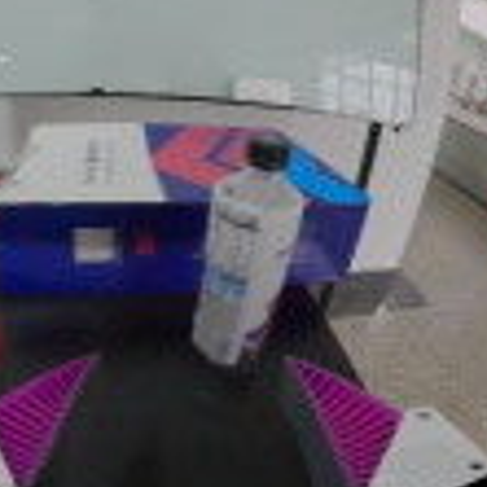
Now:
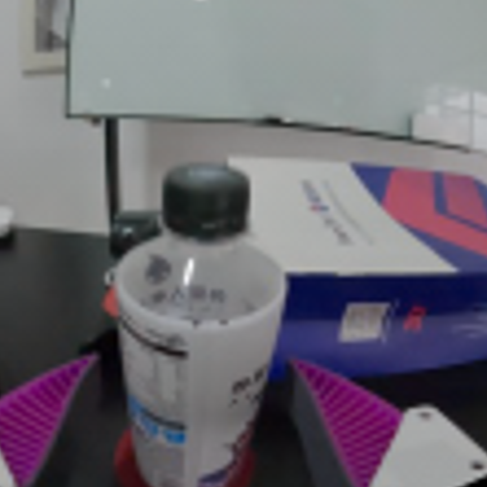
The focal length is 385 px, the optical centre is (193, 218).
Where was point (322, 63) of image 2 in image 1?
[146, 37]
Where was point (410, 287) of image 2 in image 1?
[126, 214]
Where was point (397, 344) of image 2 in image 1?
[131, 266]
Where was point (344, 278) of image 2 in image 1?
[58, 206]
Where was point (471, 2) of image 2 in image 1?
out of view
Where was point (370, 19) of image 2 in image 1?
out of view
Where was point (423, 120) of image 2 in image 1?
[247, 81]
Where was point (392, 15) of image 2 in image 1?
out of view
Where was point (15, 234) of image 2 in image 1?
out of view
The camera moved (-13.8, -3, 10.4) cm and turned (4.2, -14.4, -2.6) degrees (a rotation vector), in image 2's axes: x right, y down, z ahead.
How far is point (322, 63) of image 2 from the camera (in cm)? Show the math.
Match in image 1: (146, 37)
Lens distortion: too large to triangulate
Depth by eye: about 65.9 cm
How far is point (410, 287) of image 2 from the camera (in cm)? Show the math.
Match in image 1: (126, 214)
Lens distortion: too large to triangulate
Depth by eye: about 25.6 cm
